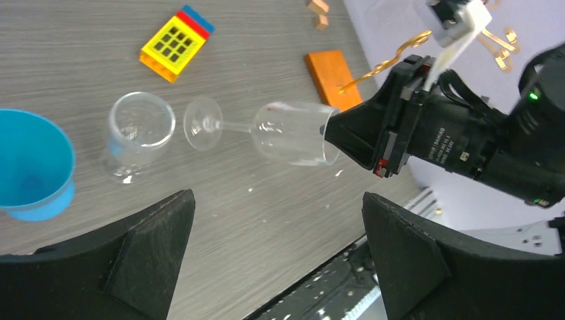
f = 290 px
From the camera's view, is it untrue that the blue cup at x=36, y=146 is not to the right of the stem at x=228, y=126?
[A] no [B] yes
[A]
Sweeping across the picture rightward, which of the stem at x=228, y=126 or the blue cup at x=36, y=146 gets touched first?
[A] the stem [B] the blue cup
[B]
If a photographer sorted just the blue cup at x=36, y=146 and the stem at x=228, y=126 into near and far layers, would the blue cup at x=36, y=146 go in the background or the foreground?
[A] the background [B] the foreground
[B]
